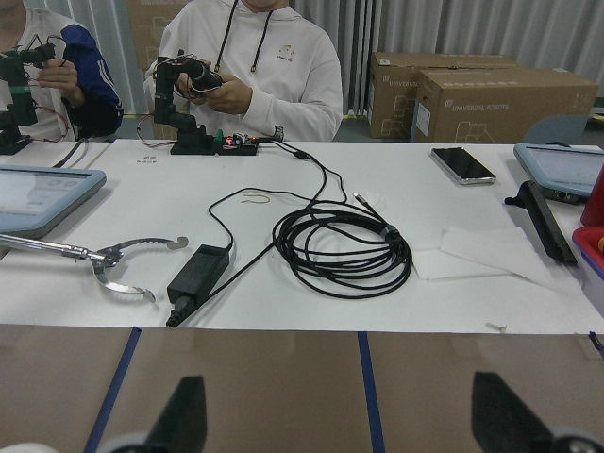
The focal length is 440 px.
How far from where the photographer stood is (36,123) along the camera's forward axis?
42.38 inches

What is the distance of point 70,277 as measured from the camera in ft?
2.128

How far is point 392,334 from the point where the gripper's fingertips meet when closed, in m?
0.319

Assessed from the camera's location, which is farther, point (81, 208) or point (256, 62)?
point (256, 62)

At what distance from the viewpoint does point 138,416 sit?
1.260 ft

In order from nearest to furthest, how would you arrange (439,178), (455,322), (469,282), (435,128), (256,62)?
(455,322) < (469,282) < (439,178) < (256,62) < (435,128)

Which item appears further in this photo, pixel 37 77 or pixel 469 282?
pixel 37 77

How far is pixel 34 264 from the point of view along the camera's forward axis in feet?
2.208

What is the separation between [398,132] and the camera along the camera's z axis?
292.7 cm

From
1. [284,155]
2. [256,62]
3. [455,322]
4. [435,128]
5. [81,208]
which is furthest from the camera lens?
[435,128]

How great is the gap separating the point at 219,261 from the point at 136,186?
0.348 m

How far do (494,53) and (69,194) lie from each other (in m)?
3.071

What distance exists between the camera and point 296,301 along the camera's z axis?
2.015 ft

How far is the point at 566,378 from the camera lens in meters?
0.420

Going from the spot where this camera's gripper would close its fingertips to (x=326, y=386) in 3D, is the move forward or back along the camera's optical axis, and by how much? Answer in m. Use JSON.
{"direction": "forward", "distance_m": 0.251}

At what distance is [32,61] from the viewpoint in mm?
1012

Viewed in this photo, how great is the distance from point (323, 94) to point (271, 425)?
3.594 ft

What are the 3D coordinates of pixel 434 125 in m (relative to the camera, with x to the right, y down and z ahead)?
(0.731, -0.564, 2.460)

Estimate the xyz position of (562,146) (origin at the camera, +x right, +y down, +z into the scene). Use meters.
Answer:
(0.578, -0.178, 0.977)

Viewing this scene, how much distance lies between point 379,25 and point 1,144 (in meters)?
2.558

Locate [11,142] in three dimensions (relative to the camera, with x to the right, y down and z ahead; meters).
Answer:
(-0.679, -0.196, 1.015)

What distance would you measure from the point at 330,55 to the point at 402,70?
5.028 feet

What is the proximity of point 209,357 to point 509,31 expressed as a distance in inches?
128.82

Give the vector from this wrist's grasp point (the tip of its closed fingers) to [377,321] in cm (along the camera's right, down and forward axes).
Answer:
(8.5, 6.8, 42.2)

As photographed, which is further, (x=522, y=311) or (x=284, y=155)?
(x=284, y=155)

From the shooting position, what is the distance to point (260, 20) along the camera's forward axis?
1.268 metres

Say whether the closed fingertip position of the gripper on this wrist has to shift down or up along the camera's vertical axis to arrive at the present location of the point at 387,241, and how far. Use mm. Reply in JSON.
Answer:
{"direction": "up", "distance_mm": 34}
